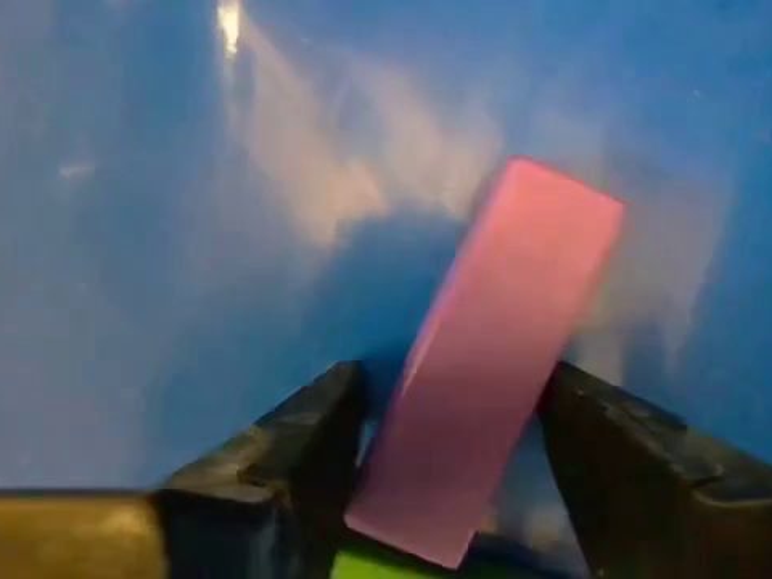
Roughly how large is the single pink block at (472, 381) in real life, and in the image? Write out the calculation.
True size ≈ 7.6 cm
Edges: (394, 545), (570, 177)
Size in pixels = √((570 − 394)² + (545 − 177)²) = 408 px
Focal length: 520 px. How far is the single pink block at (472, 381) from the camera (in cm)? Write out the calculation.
Distance = focal length × true size ÷ size in pixels = 520 × 7.6 ÷ 408 = 9.7 cm
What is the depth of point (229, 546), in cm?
4.5
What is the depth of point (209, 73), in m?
0.105
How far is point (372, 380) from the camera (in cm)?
10.7
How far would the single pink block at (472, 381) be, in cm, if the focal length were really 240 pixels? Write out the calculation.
Distance = focal length × true size ÷ size in pixels = 240 × 7.6 ÷ 408 = 4.5 cm
